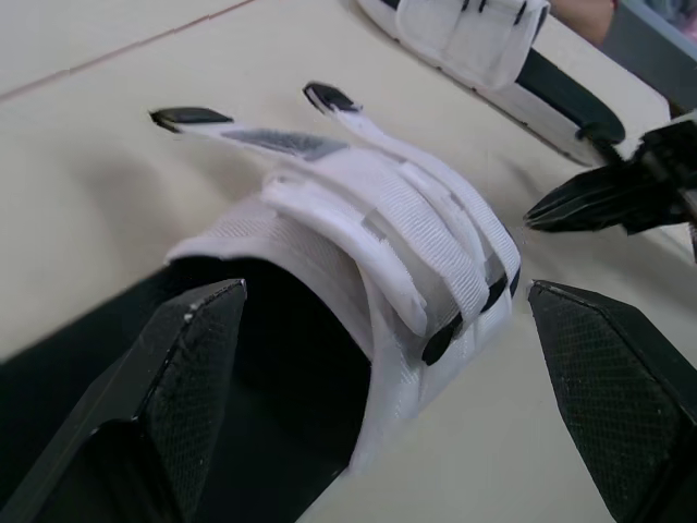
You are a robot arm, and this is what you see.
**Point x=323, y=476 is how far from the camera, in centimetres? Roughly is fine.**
Around 13 centimetres.

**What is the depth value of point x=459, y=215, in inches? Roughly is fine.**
Around 5 inches.

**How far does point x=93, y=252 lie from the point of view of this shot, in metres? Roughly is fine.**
Around 0.16 metres.

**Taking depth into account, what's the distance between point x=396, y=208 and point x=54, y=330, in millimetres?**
Around 115 millimetres.

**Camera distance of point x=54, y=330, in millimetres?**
Around 136 millimetres.

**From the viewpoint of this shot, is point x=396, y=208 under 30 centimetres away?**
Yes.

